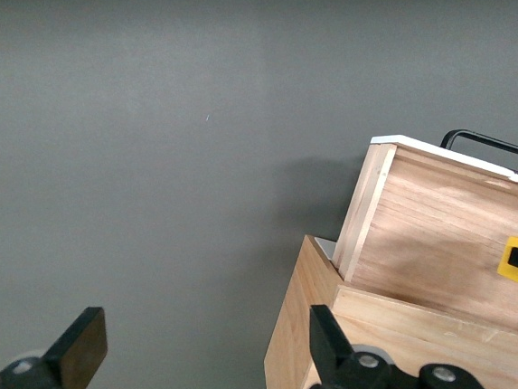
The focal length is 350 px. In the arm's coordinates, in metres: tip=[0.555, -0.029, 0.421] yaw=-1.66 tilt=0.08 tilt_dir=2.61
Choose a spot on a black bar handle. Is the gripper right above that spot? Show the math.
Black bar handle: pixel (478, 137)
Spot straight below the gripper: (234, 191)
Gap right in the picture ≈ 0.307 m
Gap up in the picture ≈ 0.084 m
Picture right, in the arm's axes = (cos(yaw), sin(yaw)) = (cos(-1.66), sin(-1.66)) = (-0.089, -0.996)
Picture up, in the arm's axes = (-sin(yaw), cos(yaw)) = (0.996, -0.089)
Move = gap right × picture right + gap up × picture up = 0.307 × (-0.089, -0.996) + 0.084 × (0.996, -0.089) = (0.056, -0.313) m
New position = tip + move = (0.555, -0.029) + (0.056, -0.313) = (0.611, -0.342) m
Distance to move = √(0.056² + (-0.313)²) = 0.318 m
Lined up (within 0.02 m)? 0.318 ≥ 0.02, so no
